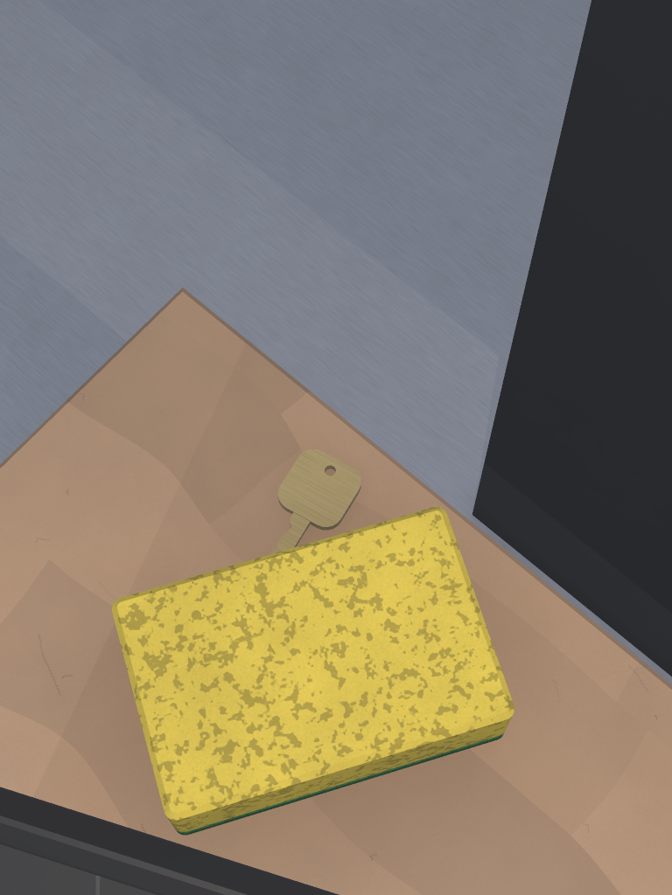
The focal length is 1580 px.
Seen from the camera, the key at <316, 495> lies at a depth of 0.560 m.
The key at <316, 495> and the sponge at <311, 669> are 0.078 m apart.
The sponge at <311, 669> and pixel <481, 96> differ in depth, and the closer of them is the sponge at <311, 669>.
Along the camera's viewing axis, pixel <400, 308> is 1.602 m out.
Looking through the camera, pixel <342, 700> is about 0.500 m away.
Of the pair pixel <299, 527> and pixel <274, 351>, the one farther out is pixel <274, 351>.
